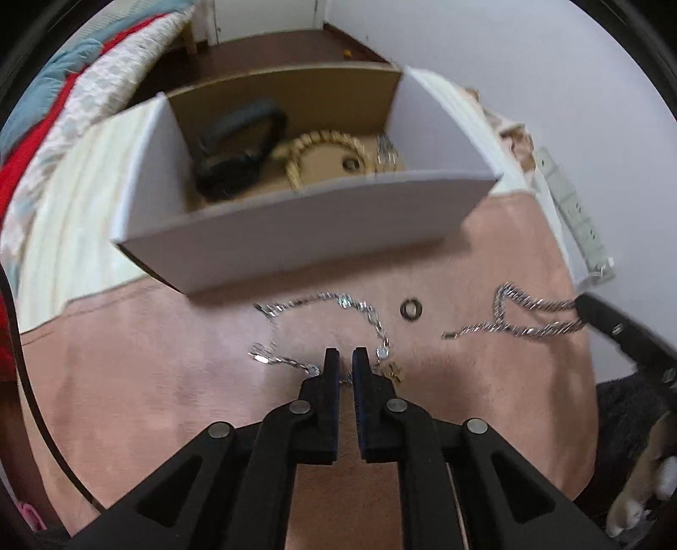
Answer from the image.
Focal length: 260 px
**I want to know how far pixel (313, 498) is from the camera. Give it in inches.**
The camera is 4.3 in from pixel (313, 498).

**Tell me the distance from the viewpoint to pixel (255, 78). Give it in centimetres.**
12.1 cm from the camera.

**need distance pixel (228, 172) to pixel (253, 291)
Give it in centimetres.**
roughly 8.1 cm

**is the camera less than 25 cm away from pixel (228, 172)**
yep

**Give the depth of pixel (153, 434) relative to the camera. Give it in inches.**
4.2 in from the camera.

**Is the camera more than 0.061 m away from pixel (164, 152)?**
yep

